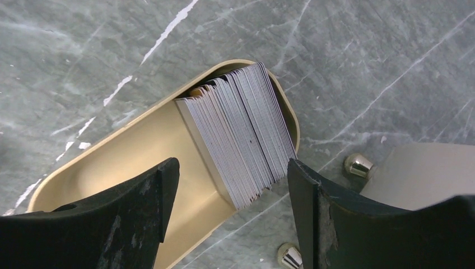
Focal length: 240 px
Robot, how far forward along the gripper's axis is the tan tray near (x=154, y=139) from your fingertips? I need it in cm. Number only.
4.2
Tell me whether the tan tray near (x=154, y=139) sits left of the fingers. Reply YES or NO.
YES
